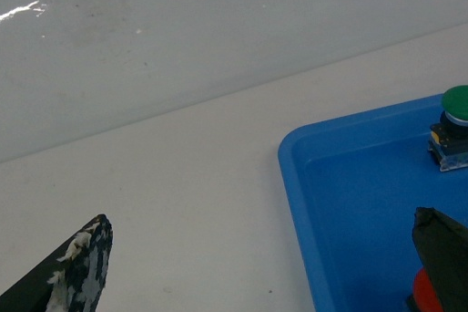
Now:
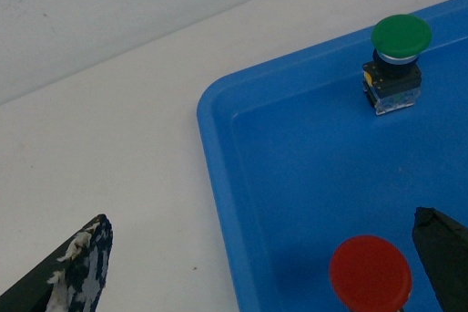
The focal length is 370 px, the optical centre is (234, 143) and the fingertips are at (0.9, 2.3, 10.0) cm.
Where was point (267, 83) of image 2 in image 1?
[340, 135]
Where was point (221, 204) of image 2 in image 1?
[301, 233]
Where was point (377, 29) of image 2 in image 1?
[447, 95]
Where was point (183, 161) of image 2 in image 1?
[261, 196]
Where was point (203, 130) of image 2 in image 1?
[283, 169]
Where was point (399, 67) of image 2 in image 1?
[465, 129]
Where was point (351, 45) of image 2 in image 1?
[416, 109]
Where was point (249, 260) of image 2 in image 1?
[329, 283]
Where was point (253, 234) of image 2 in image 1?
[328, 263]
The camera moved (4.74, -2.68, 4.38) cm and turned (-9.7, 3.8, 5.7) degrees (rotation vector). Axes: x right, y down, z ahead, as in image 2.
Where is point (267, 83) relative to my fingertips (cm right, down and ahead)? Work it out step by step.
Match in image 1: (340, 135)
Lens distortion: small
With the camera's turn undone = (340, 135) rotated by (9.7, -3.8, -5.7) degrees = (311, 63)
Shift in x = 311 − 267 = 44 px
Pixels from centre = 311 − 234 = 77 px
Depth = (focal length × move right − pixels from centre × move ahead) ÷ shift = (370 × 4.74 − 77 × 4.38) ÷ 44 = (1753.8 − 337.26) ÷ 44 = 1416.54 ÷ 44 = 32.2 cm
Right of the camera = (x − centre x) × depth ÷ focal length = (267 − 234) × 32.2 ÷ 370 = 2.9 cm
Down from the camera = (y − centre y) × depth ÷ focal length = (83 − 143) × 32.2 ÷ 370 = -5.2 cm
From the fingertips = (right, down, depth) − fingertips = (2.9, -5.2, 32.2) − (0.9, 2.3, 10.0) = (2.0, -7.5, 22.2) cm
Between the fingers? no
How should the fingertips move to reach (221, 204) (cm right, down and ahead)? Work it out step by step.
Match in image 1: (301, 233)
Lens distortion: small
With the camera's turn undone = (301, 233) rotated by (9.7, -3.8, -5.7) degrees = (280, 163)
Shift in x = 280 − 221 = 59 px
Pixels from centre = 280 − 234 = 46 px
Depth = (focal length × move right − pixels from centre × move ahead) ÷ shift = (370 × 4.74 − 46 × 4.38) ÷ 59 = (1753.8 − 201.48) ÷ 59 = 1552.32 ÷ 59 = 26.3 cm
Right of the camera = (x − centre x) × depth ÷ focal length = (221 − 234) × 26.3 ÷ 370 = -0.9 cm
Down from the camera = (y − centre y) × depth ÷ focal length = (204 − 143) × 26.3 ÷ 370 = 4.3 cm
From the fingertips = (right, down, depth) − fingertips = (-0.9, 4.3, 26.3) − (0.9, 2.3, 10.0) = (-1.8, 2.0, 16.3) cm
Between the fingers? no
